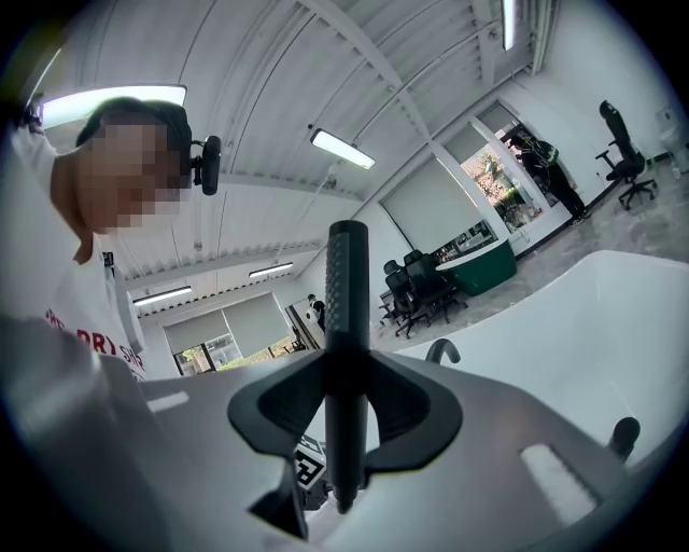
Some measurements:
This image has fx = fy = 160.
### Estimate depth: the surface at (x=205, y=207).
5.2 feet.

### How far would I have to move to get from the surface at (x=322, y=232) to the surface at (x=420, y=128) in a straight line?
10.2 feet.

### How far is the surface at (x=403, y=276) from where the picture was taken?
7.9 feet.

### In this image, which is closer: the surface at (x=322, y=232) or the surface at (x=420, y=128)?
The surface at (x=420, y=128).

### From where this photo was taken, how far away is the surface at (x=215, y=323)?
11.8 feet.

